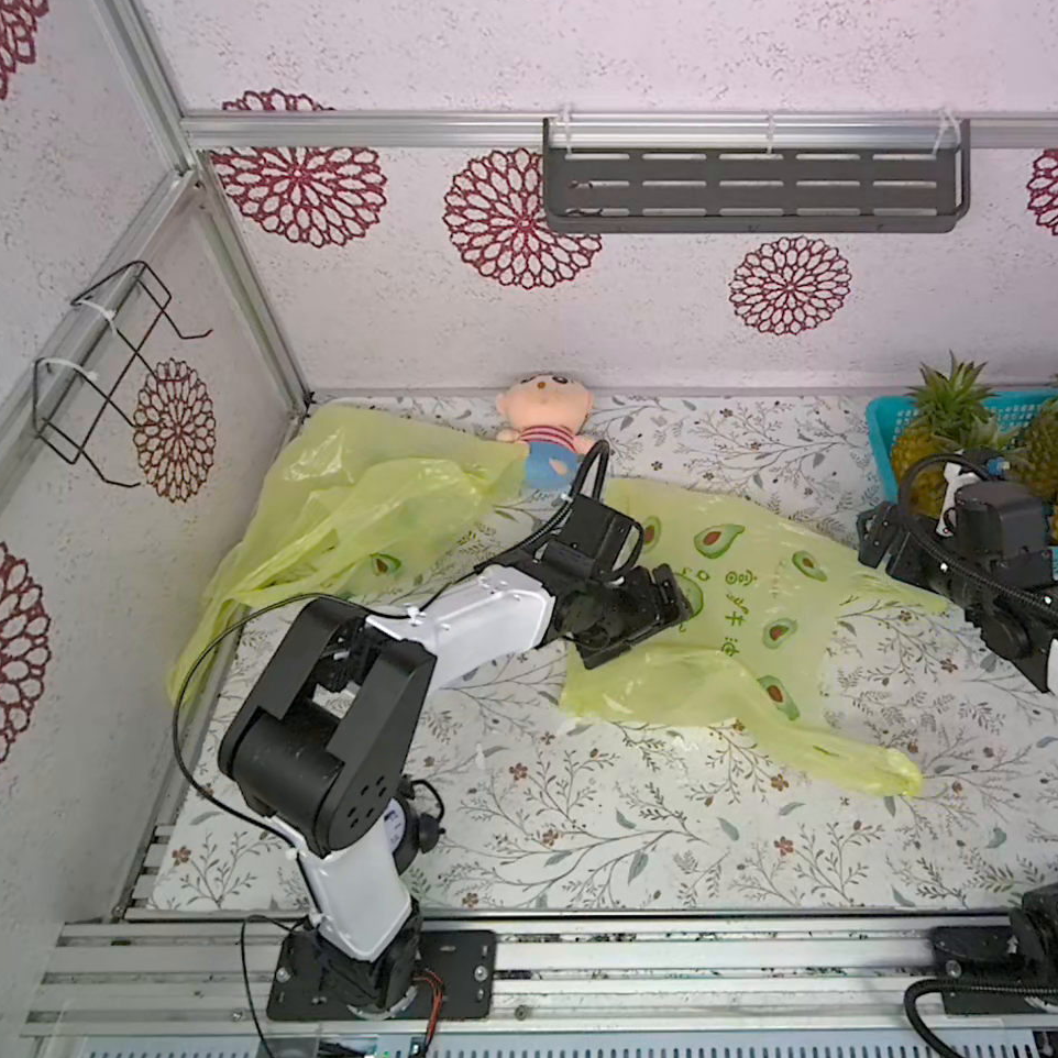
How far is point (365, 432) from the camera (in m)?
1.070
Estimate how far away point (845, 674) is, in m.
0.951
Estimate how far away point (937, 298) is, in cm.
116.2
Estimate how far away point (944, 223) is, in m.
0.960
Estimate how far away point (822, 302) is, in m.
1.170
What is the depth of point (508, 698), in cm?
93.5
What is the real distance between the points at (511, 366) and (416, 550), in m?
0.351
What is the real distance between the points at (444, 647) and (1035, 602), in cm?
43.1
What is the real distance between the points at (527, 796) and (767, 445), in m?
0.580
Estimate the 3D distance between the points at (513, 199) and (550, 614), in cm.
59.4
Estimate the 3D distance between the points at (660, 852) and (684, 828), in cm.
3.5
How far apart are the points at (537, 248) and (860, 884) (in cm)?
84.4
